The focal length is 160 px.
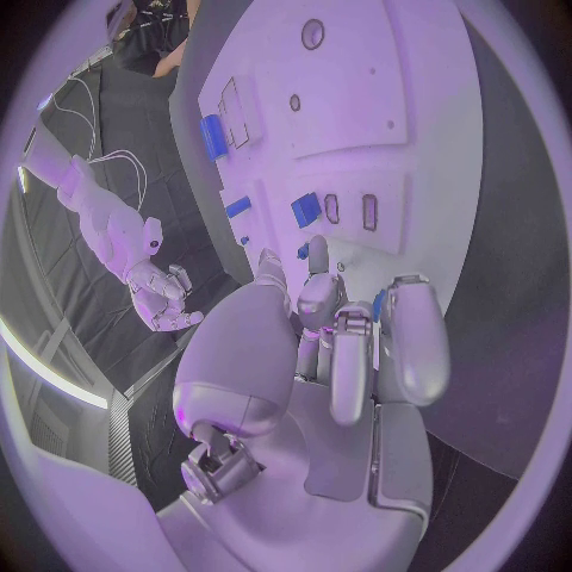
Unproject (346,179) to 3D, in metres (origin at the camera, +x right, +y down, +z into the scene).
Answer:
(0.047, -0.070, 0.114)

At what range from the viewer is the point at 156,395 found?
0.794 meters

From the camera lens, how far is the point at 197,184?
46.0cm

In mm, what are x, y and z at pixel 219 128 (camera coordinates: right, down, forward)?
(-111, -207, 199)

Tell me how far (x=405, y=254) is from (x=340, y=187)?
7.0cm

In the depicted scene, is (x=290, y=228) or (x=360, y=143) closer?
(x=360, y=143)

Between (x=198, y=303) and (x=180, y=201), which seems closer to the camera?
(x=180, y=201)

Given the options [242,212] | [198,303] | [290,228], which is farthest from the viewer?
[198,303]

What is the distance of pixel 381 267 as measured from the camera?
0.134 metres

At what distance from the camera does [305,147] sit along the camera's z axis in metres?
0.124

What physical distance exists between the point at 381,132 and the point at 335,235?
8.7 centimetres

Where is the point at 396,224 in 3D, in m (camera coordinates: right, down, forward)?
(0.080, -0.037, 0.100)

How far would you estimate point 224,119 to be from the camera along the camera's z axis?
17.8cm

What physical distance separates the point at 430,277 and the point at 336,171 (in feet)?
0.345

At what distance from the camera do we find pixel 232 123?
0.525ft

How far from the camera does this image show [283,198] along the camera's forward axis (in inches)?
7.47

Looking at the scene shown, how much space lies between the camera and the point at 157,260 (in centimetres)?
86.2

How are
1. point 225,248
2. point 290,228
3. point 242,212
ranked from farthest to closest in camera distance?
point 225,248
point 242,212
point 290,228

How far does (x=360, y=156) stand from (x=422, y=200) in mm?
53

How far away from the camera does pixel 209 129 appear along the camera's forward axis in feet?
0.623

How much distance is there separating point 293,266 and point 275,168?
4.71 inches

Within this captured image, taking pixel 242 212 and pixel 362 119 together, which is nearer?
pixel 362 119

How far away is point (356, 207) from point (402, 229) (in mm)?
39
